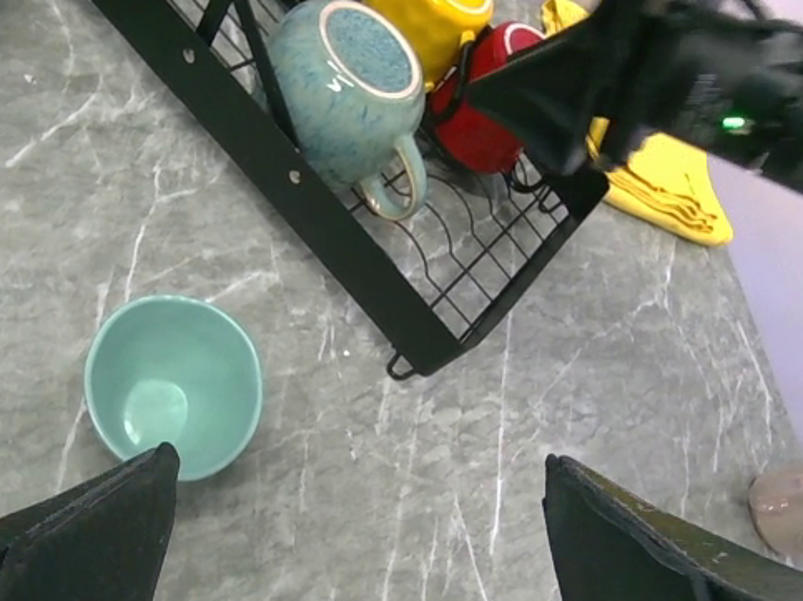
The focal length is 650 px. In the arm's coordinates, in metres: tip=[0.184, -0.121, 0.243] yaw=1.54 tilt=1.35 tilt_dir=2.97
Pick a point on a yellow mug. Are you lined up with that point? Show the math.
Yellow mug: at (438, 19)
Going straight down, the gripper lands at: (123, 579)
Offset right in the image ≈ 0.124 m
Offset up in the image ≈ 0.390 m
Image right, in the arm's axes = (cos(yaw), sin(yaw)) = (cos(1.54), sin(1.54)) = (0.031, 1.000)
Image up, in the arm's axes = (-sin(yaw), cos(yaw)) = (-1.000, 0.031)
Move = offset right · image right + offset up · image up = 0.124 · (0.031, 1.000) + 0.390 · (-1.000, 0.031) = (-0.386, 0.136) m
Goal = tip + move = (0.184, -0.121) + (-0.386, 0.136) = (-0.202, 0.015) m
Length of the move = √((-0.386)² + 0.136²) = 0.409 m
Lined up (within 0.02 m)? 0.409 ≥ 0.02, so no
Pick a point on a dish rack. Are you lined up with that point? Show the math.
Dish rack: at (441, 276)
Going straight down, the gripper lands at: (123, 579)
Offset right in the image ≈ 0.199 m
Offset up in the image ≈ 0.253 m
Image right, in the arm's axes = (cos(yaw), sin(yaw)) = (cos(1.54), sin(1.54)) = (0.031, 1.000)
Image up, in the arm's axes = (-sin(yaw), cos(yaw)) = (-1.000, 0.031)
Move = offset right · image right + offset up · image up = 0.199 · (0.031, 1.000) + 0.253 · (-1.000, 0.031) = (-0.247, 0.207) m
Goal = tip + move = (0.184, -0.121) + (-0.247, 0.207) = (-0.063, 0.086) m
Length of the move = √((-0.247)² + 0.207²) = 0.322 m
Lined up (within 0.02 m)? 0.322 ≥ 0.02, so no
